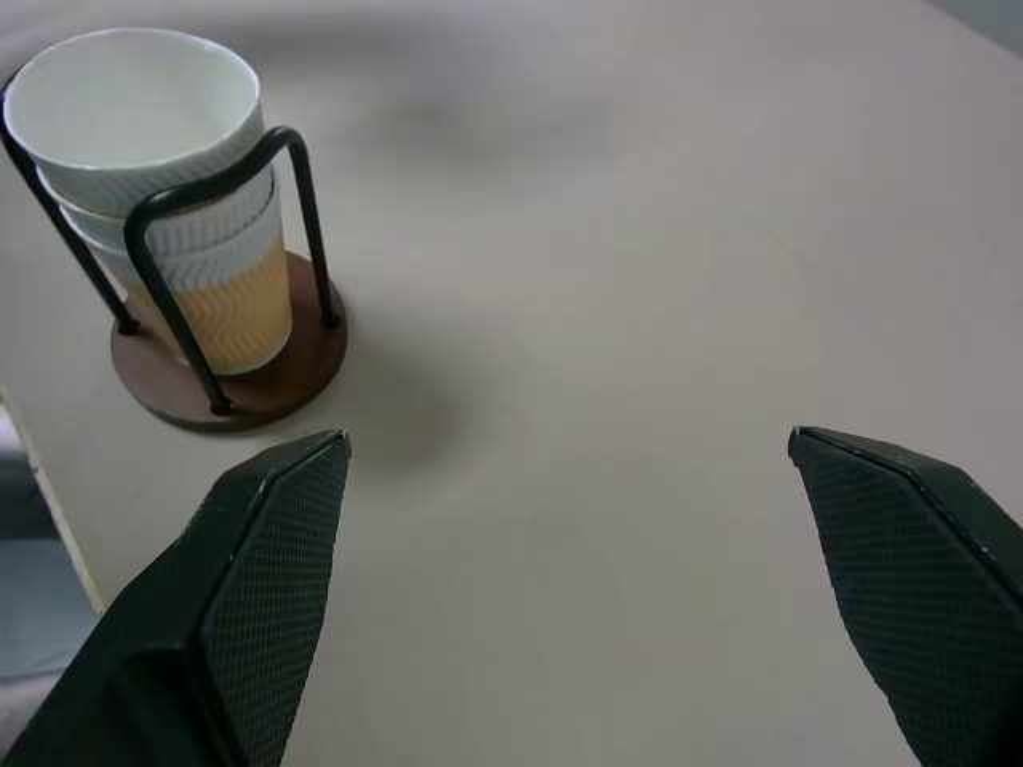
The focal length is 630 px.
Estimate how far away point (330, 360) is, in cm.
30.5
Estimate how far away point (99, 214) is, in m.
0.199
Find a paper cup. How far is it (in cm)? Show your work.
Location: (125, 115)
Edges: (33, 157), (240, 58)
Apparent size = √((240 − 33)² + (157 − 58)²) = 229 px
Physical size ≈ 7.0 cm
Distance from the camera = focal length × physical size / apparent size = 630 × 7.0 / 229 = 19.3 cm
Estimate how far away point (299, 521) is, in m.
0.080
